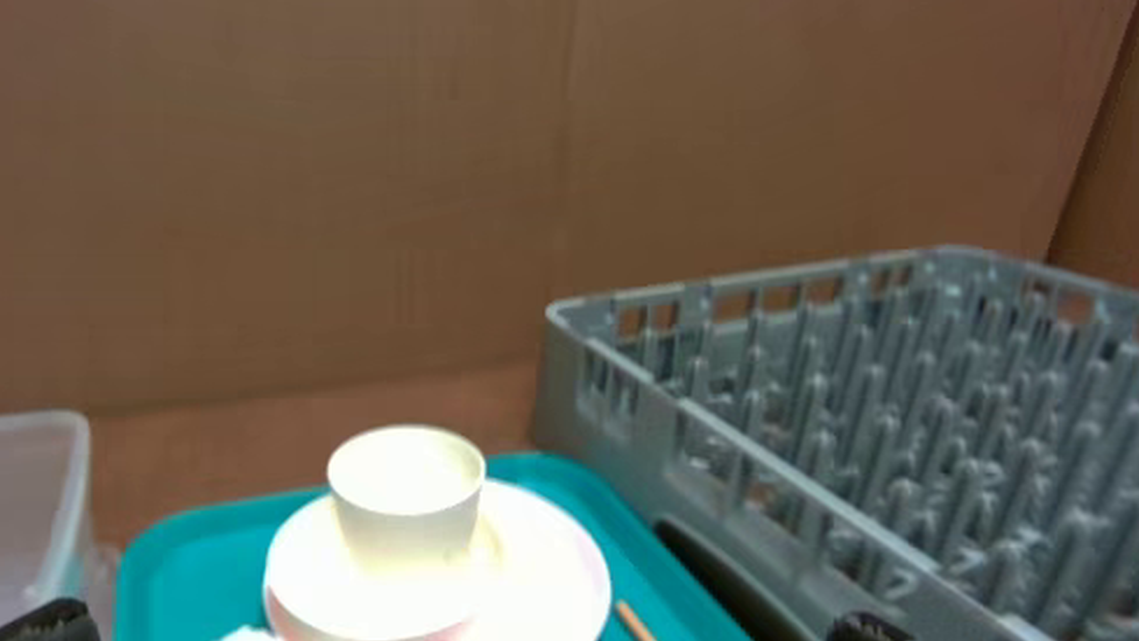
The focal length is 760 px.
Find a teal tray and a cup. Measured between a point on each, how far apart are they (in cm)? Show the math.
Teal tray: pixel (194, 560), depth ≈ 44.7 cm
Cup: pixel (406, 472), depth ≈ 37.8 cm
Gap across the image ≈ 14.4 cm
Depth gap = 44.7 - 37.8 = 6.9 cm
Straight-line distance = √(gap across the image² + depth gap²) = √(14.4² + 6.9²) = 16.0 cm
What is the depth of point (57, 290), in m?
0.554
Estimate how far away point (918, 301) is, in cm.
74.7
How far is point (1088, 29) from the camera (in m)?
0.796
